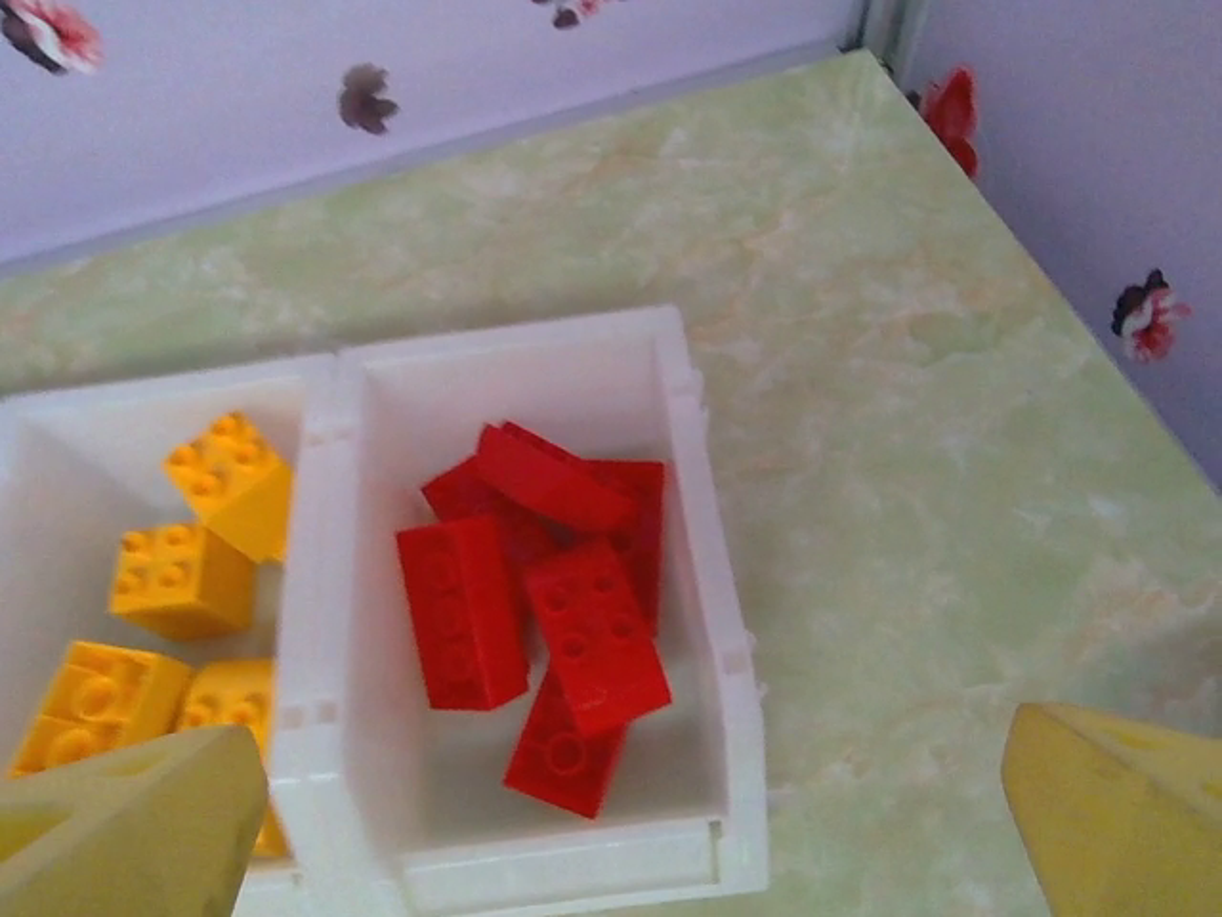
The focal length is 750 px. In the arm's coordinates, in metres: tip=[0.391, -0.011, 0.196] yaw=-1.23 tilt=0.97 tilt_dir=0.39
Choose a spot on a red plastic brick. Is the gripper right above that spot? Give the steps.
Red plastic brick: pixel (455, 574)
Going straight down, the gripper lands at: (670, 834)
Error right in the picture ≈ -0.068 m
Error up in the picture ≈ 0.080 m
Picture right, in the arm's axes = (cos(yaw), sin(yaw)) = (cos(-1.23), sin(-1.23)) = (0.334, -0.942)
Picture up, in the arm's axes = (-sin(yaw), cos(yaw)) = (0.942, 0.334)
Move = error right · picture right + error up · picture up = -0.068 · (0.334, -0.942) + 0.080 · (0.942, 0.334) = (0.053, 0.091) m
Target = tip + move = (0.391, -0.011) + (0.053, 0.091) = (0.444, 0.080) m
Length of the move = √(0.053² + 0.091²) = 0.105 m
Lined up (within 0.02 m)? 0.105 ≥ 0.02, so no
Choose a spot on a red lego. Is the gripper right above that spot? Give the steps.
Red lego: pixel (587, 612)
Going straight down, the gripper lands at: (670, 834)
Error right in the picture ≈ -0.023 m
Error up in the picture ≈ 0.066 m
Picture right, in the arm's axes = (cos(yaw), sin(yaw)) = (cos(-1.23), sin(-1.23)) = (0.334, -0.942)
Picture up, in the arm's axes = (-sin(yaw), cos(yaw)) = (0.942, 0.334)
Move = error right · picture right + error up · picture up = -0.023 · (0.334, -0.942) + 0.066 · (0.942, 0.334) = (0.054, 0.044) m
Target = tip + move = (0.391, -0.011) + (0.054, 0.044) = (0.445, 0.033) m
Length of the move = √(0.054² + 0.044²) = 0.070 m
Lined up (within 0.02 m)? 0.070 ≥ 0.02, so no
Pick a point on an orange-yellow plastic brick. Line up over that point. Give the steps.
Orange-yellow plastic brick: pixel (184, 583)
Going straight down, the gripper lands at: (670, 834)
Error right in the picture ≈ -0.167 m
Error up in the picture ≈ 0.083 m
Picture right, in the arm's axes = (cos(yaw), sin(yaw)) = (cos(-1.23), sin(-1.23)) = (0.334, -0.942)
Picture up, in the arm's axes = (-sin(yaw), cos(yaw)) = (0.942, 0.334)
Move = error right · picture right + error up · picture up = -0.167 · (0.334, -0.942) + 0.083 · (0.942, 0.334) = (0.022, 0.185) m
Target = tip + move = (0.391, -0.011) + (0.022, 0.185) = (0.413, 0.174) m
Length of the move = √(0.022² + 0.185²) = 0.186 m
Already lined up (within 0.02 m)? 0.186 ≥ 0.02, so no
